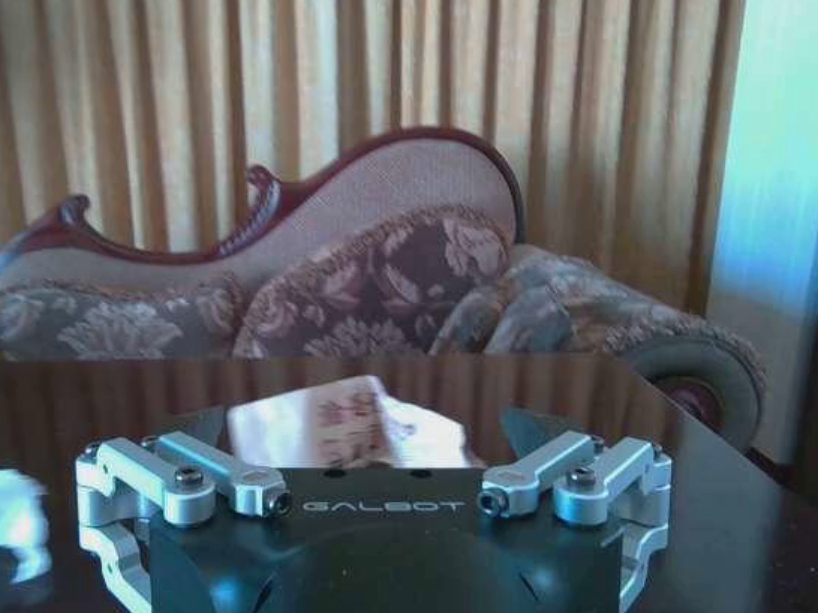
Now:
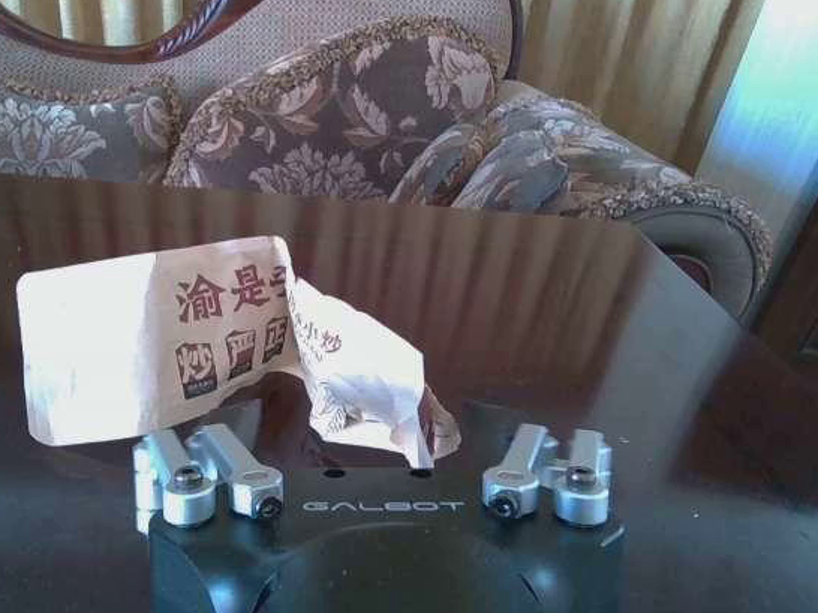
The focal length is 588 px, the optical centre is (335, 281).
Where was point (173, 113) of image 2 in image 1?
[235, 301]
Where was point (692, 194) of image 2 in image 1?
[680, 325]
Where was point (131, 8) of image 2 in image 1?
[192, 220]
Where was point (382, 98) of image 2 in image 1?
[411, 272]
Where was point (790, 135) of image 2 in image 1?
[779, 264]
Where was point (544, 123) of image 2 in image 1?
[551, 279]
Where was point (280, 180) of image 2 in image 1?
[331, 349]
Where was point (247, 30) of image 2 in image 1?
[293, 229]
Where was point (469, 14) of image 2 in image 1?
[475, 198]
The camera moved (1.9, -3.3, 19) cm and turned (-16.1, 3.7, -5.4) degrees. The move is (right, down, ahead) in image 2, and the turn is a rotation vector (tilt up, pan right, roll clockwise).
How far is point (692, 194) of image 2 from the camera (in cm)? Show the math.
Same point in image 1: (680, 325)
Lens distortion: small
Without the rotation = (680, 325) rotated by (16.1, -3.7, 5.4) degrees = (636, 190)
Parallax in x = 636 − 692 = -56 px
Pixels from centre = 636 − 335 = 301 px
Depth = (focal length × move right − pixels from centre × move ahead) / parallax = (588 × 1.9 − 301 × 19) / (-56) = (1117.2 − 5719) / (-56) = -4601.8 / (-56) = 82.2 cm
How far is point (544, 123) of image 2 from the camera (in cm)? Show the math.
Same point in image 1: (551, 279)
Lens distortion: small
Without the rotation = (551, 279) rotated by (16.1, -3.7, 5.4) degrees = (523, 131)
Parallax in x = 523 − 544 = -21 px
Pixels from centre = 523 − 335 = 188 px
Depth = (focal length × move right − pixels from centre × move ahead) / parallax = (588 × 1.9 − 188 × 19) / (-21) = (1117.2 − 3572) / (-21) = -2454.8 / (-21) = 116.9 cm
